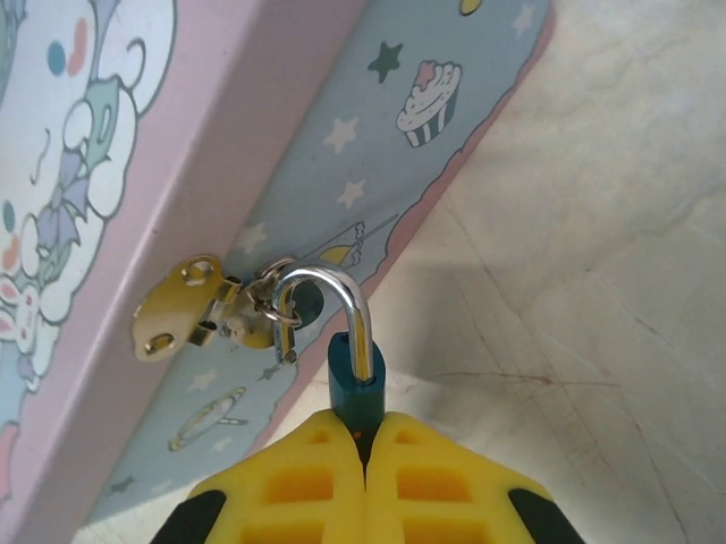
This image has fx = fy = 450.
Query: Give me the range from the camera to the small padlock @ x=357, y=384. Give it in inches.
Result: 3.3 in
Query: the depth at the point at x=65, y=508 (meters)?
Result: 0.086 m
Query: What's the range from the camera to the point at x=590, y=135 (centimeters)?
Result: 9.7 cm
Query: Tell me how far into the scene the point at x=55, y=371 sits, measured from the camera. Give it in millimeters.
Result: 74 mm
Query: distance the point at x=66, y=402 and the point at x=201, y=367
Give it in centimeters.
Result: 2.4 cm
